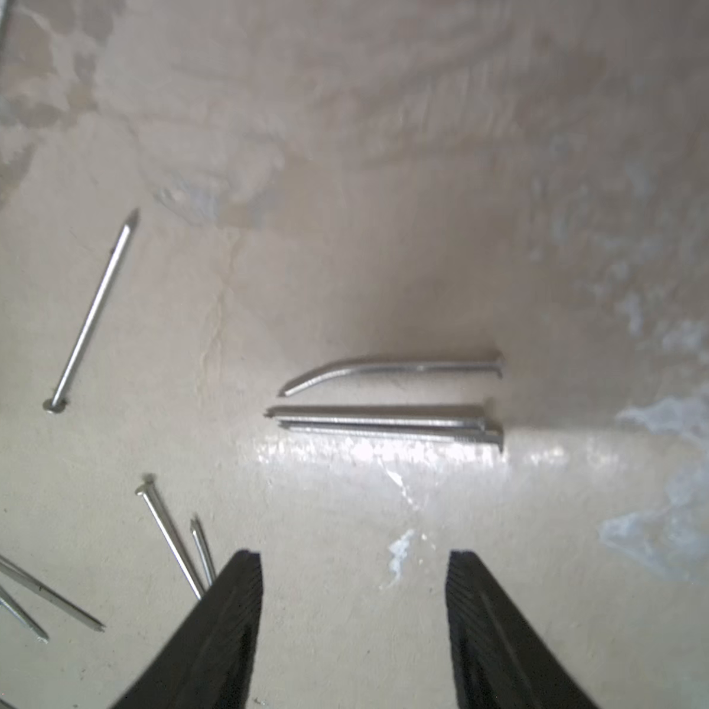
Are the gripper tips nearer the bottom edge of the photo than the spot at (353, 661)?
no
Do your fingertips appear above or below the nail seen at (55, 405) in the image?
below
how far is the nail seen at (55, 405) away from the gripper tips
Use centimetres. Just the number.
14.8
